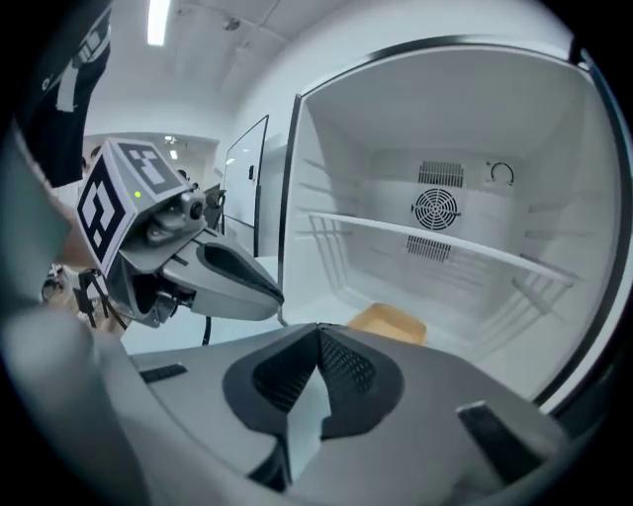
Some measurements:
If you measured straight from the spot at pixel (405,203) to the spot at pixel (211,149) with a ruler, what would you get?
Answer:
roughly 404.4 centimetres
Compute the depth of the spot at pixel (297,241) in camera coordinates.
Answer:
roughly 25.9 centimetres
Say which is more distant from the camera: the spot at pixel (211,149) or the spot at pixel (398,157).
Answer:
the spot at pixel (211,149)
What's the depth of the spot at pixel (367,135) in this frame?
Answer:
roughly 24.7 centimetres
